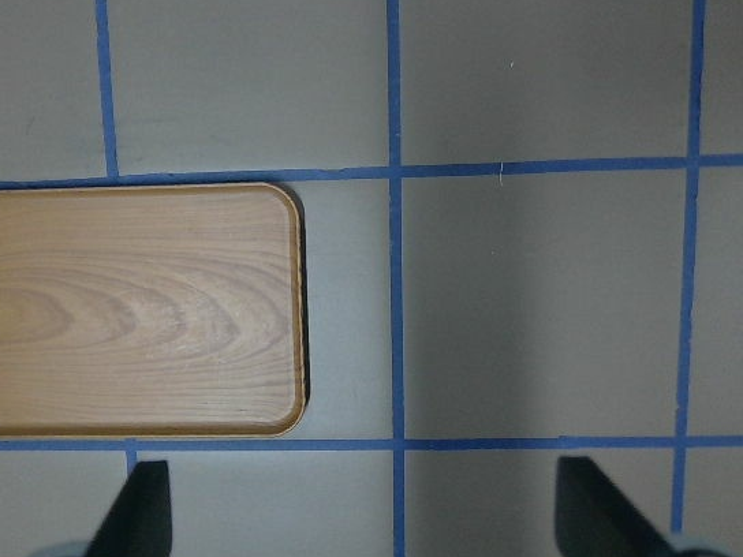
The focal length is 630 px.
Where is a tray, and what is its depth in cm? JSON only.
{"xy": [124, 311], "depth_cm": 55.6}
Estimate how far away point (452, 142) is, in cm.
52.4
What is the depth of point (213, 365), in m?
0.56
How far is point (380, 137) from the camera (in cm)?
52.7
